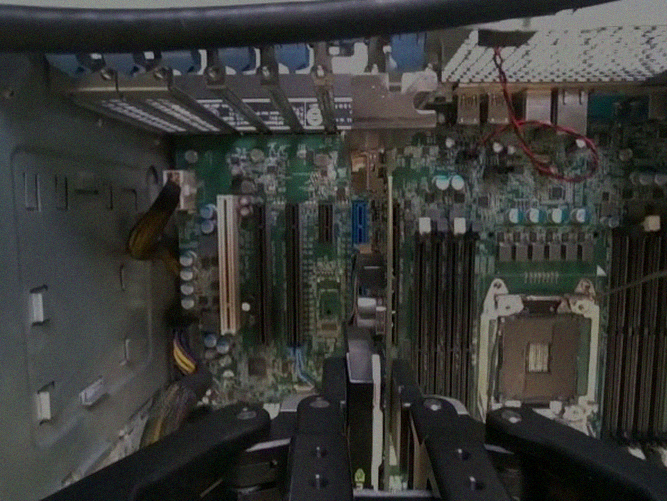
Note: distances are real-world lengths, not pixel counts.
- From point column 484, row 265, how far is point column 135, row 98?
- My estimate is 0.217 m.
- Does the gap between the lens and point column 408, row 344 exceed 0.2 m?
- yes
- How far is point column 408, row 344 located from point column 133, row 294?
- It's about 0.168 m.
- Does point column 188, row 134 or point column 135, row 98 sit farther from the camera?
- Point column 188, row 134, it's more distant.
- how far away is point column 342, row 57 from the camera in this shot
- The depth is 0.166 m.
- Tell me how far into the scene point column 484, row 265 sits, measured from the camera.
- Estimated at 0.283 m.
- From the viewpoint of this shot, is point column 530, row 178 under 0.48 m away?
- yes
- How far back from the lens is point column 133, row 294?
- Somewhere near 0.244 m.
